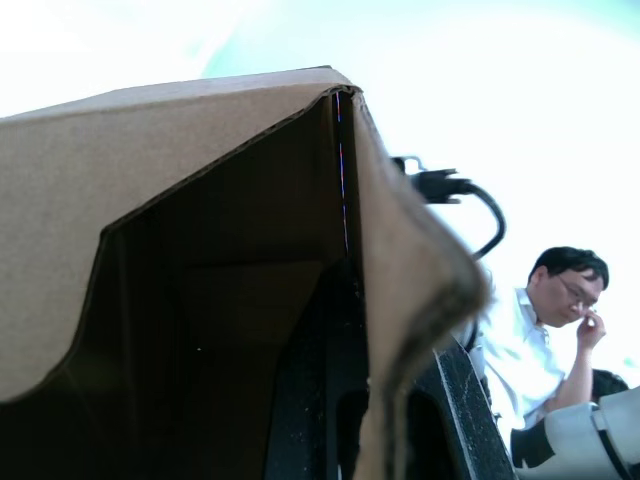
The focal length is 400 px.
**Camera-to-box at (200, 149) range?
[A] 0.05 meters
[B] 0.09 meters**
A

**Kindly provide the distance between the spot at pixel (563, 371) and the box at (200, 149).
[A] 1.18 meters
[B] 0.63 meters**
A

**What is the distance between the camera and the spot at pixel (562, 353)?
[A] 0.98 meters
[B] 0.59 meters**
A

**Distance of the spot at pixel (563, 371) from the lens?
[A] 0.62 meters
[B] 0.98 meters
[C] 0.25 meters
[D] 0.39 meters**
B

